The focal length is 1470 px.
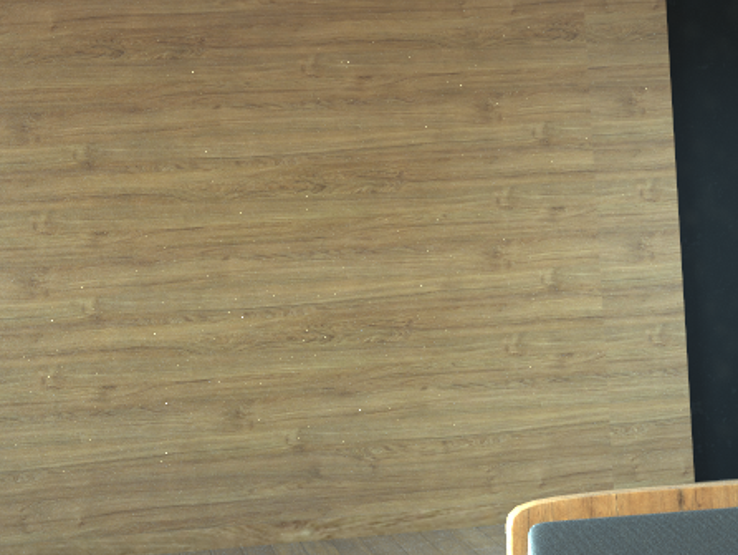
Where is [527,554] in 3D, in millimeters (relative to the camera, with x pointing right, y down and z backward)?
(164, 287, -1543)

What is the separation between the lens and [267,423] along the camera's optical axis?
695 centimetres

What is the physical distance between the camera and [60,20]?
675 cm

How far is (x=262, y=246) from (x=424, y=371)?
0.99m

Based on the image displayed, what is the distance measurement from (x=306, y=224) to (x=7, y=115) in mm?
1484

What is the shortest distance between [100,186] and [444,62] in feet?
5.75

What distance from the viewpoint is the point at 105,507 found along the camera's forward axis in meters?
6.83

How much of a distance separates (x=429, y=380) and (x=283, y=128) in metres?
1.39

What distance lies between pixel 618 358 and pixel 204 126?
2.31 metres

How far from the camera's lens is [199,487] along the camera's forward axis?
22.6ft

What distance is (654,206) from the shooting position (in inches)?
286

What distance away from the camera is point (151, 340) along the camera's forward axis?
685cm

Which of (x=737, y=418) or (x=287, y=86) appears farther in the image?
(x=737, y=418)

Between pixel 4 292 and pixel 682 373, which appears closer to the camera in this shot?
pixel 4 292

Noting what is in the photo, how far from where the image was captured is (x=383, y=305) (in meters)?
7.03

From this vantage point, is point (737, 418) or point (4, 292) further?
point (737, 418)

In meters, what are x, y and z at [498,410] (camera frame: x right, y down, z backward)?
(0.63, 0.64, -7.14)

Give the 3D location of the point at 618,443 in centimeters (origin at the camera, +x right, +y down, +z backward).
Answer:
(122, 81, -724)

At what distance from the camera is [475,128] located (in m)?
7.10

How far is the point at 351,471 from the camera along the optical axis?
702cm

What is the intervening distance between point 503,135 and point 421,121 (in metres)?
0.41
